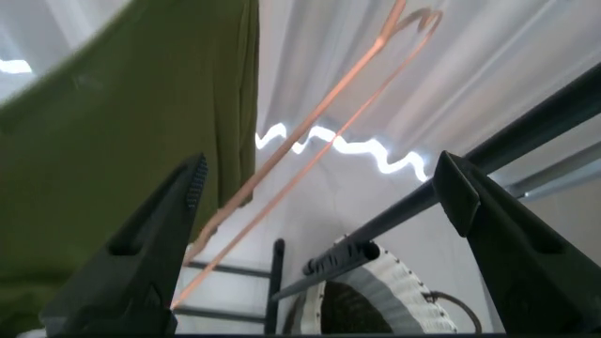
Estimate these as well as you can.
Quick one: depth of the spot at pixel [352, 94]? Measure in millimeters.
1137 millimeters

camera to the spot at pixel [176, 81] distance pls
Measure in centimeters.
30.0 centimeters

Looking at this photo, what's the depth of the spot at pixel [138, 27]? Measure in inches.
9.1 inches

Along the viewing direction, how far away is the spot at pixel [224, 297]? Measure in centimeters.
101.6 centimeters

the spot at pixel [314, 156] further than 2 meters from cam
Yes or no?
no

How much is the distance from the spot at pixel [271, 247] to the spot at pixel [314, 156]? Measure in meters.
0.439 meters

